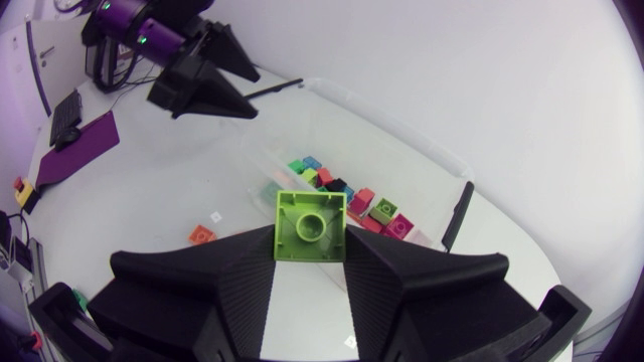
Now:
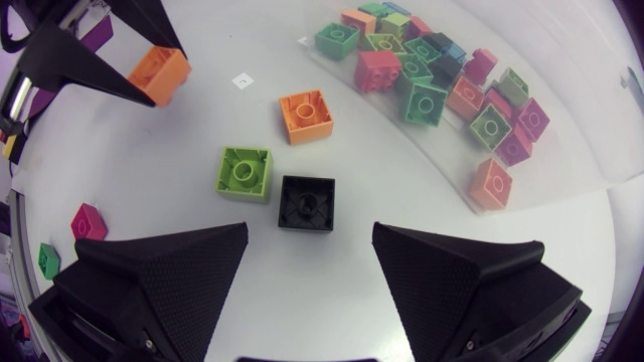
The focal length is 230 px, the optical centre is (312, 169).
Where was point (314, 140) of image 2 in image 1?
hidden
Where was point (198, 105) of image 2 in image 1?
[191, 229]
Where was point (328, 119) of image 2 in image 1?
hidden
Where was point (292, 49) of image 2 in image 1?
[244, 197]
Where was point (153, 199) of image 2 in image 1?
hidden
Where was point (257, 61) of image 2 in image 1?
[224, 204]
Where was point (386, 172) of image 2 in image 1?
[290, 272]
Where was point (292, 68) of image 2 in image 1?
[243, 211]
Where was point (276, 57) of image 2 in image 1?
[235, 202]
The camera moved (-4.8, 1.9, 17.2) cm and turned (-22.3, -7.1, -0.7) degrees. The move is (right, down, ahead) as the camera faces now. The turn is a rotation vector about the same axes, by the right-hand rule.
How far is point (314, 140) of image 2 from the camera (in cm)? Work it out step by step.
In image 1: hidden, so can't triangulate
Depth by eye: about 17.4 cm
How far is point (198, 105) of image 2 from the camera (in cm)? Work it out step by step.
In image 1: (191, 229)
Lens distortion: too large to triangulate
Depth by eye: about 18.5 cm
